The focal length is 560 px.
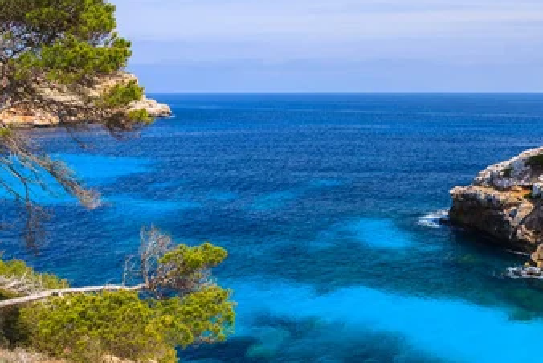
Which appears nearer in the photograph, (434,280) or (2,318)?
(2,318)

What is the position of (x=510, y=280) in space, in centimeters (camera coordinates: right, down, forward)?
(1413, 587, 3118)

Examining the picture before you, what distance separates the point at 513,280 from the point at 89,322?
82.9 ft

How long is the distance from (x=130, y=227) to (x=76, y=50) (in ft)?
99.1

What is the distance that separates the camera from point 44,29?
1509 centimetres

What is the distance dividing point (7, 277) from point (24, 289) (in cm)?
134

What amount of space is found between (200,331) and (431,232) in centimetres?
2983

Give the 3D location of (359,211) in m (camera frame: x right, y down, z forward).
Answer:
(7.65, 2.60, 47.67)

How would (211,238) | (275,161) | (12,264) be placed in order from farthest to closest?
(275,161) > (211,238) > (12,264)

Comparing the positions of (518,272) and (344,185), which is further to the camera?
(344,185)

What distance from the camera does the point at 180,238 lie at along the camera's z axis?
40272mm

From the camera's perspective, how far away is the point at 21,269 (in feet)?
67.5

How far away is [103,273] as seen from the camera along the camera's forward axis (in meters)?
32.5

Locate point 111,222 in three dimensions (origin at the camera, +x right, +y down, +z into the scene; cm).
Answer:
(-1187, 317, 4425)

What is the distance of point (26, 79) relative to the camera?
48.5 feet

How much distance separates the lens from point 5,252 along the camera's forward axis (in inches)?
1410

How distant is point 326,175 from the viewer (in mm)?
64562

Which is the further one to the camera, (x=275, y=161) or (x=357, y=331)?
(x=275, y=161)

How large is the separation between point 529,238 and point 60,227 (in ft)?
108

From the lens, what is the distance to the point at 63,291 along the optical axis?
1624 cm

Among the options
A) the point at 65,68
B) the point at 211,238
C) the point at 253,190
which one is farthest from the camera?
the point at 253,190

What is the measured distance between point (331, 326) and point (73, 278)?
14.3m

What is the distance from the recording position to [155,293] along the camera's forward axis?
1572 cm
